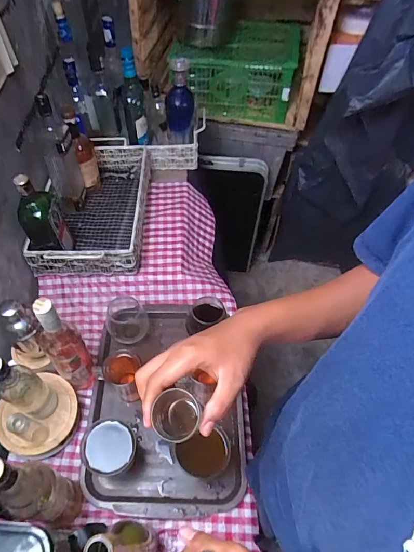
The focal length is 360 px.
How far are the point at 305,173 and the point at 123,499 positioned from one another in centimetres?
124.9

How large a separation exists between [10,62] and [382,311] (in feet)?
2.816

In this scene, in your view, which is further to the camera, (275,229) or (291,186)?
(275,229)

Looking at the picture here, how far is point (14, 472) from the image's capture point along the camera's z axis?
15.92 inches

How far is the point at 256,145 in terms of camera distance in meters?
1.369

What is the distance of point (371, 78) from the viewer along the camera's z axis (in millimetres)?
1097

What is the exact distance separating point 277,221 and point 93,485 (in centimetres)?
136.8

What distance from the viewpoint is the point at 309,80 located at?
120.5 cm

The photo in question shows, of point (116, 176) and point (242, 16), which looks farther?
point (242, 16)

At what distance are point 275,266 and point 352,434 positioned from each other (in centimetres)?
162.5

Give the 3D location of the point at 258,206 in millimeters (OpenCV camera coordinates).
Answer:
(208, -283, 1573)

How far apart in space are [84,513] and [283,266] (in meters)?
1.499

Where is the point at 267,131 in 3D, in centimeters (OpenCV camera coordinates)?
(20.6, -50.0, 135.1)

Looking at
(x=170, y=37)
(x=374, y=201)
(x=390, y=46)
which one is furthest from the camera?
(x=374, y=201)

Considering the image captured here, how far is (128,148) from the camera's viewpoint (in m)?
1.039

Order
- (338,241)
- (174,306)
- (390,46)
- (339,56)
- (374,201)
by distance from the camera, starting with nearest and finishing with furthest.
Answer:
(174,306), (390,46), (339,56), (374,201), (338,241)

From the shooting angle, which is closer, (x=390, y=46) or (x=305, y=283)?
(x=390, y=46)

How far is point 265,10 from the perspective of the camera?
126.8cm

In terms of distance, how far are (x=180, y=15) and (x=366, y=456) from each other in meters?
1.369

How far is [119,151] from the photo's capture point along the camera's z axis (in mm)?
1046

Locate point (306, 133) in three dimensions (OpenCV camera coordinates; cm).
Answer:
(33.8, -48.8, 135.1)

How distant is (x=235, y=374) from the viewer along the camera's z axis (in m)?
0.345

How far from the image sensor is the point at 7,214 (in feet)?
2.374
